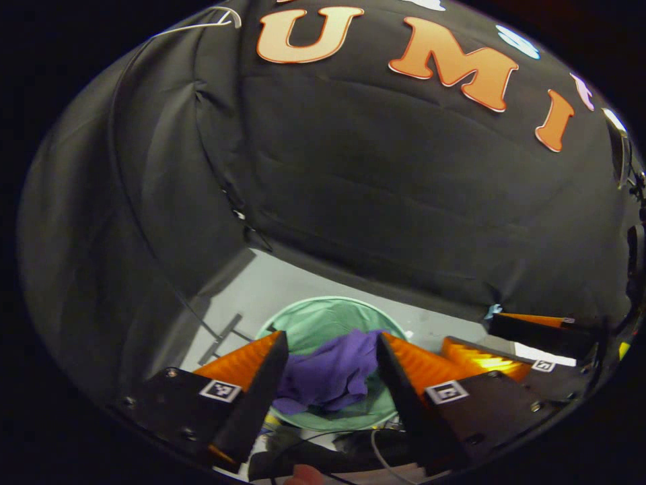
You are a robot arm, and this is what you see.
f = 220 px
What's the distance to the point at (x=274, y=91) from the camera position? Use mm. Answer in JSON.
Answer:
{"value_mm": 483}
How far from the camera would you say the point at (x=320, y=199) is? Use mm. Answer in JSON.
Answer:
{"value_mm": 759}
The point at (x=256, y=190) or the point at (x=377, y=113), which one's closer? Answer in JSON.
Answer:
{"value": "point at (x=377, y=113)"}
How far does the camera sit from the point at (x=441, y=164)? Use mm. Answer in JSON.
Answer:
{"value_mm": 532}
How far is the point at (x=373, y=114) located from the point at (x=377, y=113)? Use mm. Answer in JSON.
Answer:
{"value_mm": 13}
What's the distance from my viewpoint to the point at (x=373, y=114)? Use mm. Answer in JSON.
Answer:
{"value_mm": 480}
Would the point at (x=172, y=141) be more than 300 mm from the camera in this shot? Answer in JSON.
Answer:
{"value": true}
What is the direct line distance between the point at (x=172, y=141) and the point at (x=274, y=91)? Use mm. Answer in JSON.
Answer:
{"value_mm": 370}
